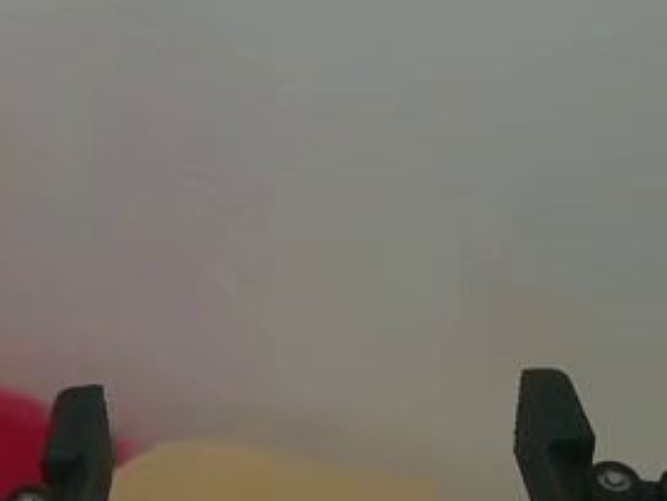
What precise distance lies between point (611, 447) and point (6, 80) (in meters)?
0.295

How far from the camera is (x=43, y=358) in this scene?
46.3 centimetres

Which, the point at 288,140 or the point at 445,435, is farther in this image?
the point at 445,435

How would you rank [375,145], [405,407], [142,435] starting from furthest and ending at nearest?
[142,435]
[405,407]
[375,145]

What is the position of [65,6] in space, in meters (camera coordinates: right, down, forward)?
(-0.109, -0.099, 0.385)

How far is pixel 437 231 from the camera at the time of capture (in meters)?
0.387

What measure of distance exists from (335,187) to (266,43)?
0.208 feet

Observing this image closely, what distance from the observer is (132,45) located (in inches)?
15.18

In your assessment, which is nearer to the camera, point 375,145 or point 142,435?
point 375,145

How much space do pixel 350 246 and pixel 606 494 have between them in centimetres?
25.4

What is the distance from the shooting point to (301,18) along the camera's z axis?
362mm

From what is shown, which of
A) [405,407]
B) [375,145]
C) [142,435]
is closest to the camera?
[375,145]

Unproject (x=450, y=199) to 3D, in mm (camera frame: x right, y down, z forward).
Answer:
(44, -20, 379)

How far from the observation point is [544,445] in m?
0.163

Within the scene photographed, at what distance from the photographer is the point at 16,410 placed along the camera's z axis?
0.386 m

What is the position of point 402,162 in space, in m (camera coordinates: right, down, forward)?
(0.026, -0.034, 0.378)

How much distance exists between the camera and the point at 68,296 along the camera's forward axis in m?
0.446

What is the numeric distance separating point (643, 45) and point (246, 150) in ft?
0.509

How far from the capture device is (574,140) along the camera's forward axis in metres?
0.355

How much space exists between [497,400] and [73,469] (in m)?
0.280

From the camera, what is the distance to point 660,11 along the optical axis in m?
0.326

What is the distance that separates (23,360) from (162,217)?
11.4 centimetres
